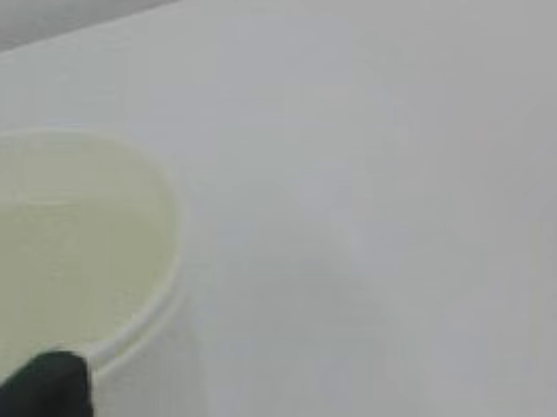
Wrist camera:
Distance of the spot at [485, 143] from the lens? 13.4 inches
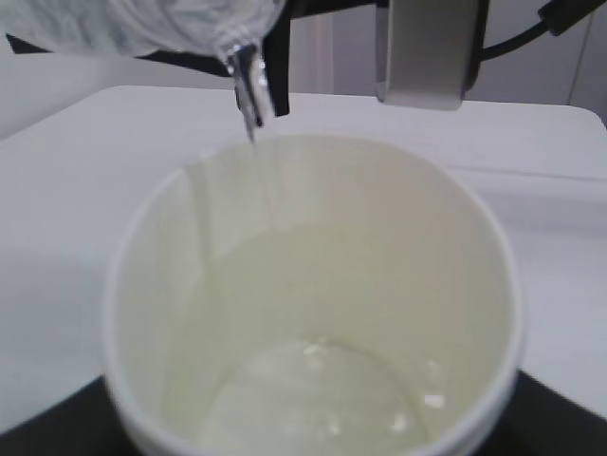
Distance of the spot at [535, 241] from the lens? 11.8 inches
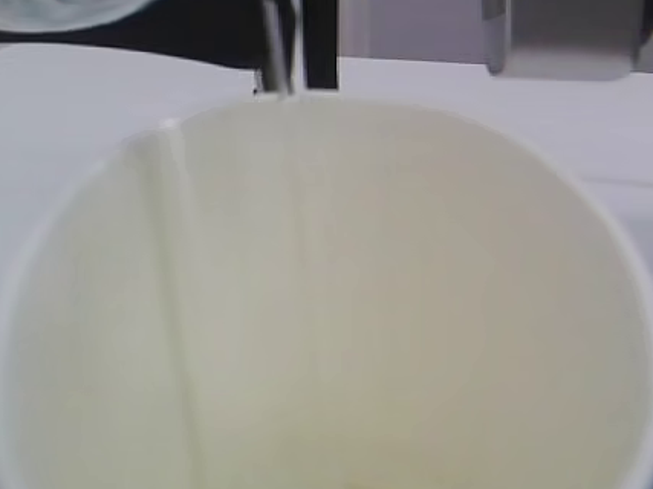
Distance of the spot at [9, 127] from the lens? 18.6 inches
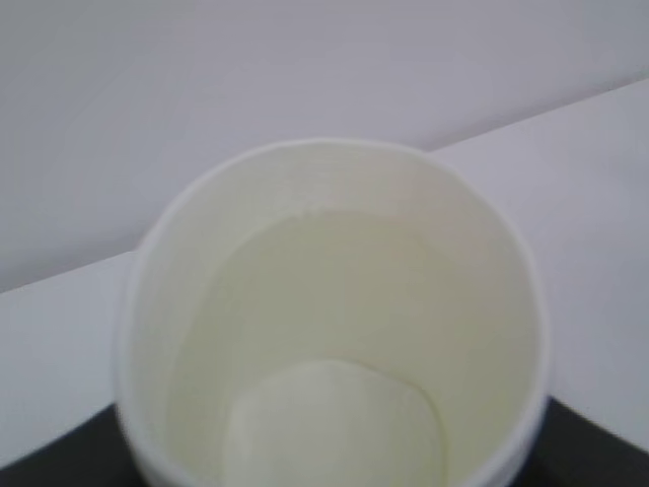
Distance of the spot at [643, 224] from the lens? 12.7 inches
